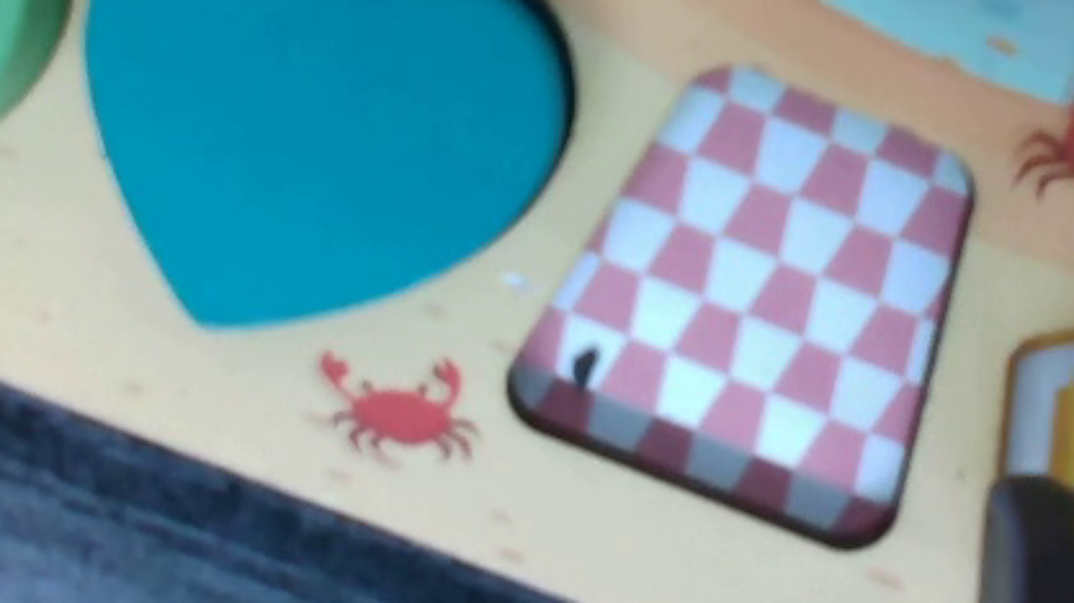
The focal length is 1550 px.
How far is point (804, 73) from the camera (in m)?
0.098
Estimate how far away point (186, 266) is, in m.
0.096
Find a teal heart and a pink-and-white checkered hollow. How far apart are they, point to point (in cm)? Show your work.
Teal heart: at (328, 119), depth ≈ 9.4 cm
Pink-and-white checkered hollow: at (735, 338), depth ≈ 10.5 cm
Gap across the image ≈ 2.9 cm
Depth gap = 10.5 - 9.4 = 1.1 cm
Straight-line distance = √(gap across the image² + depth gap²) = √(2.9² + 1.1²) = 3.1 cm
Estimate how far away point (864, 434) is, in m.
0.106
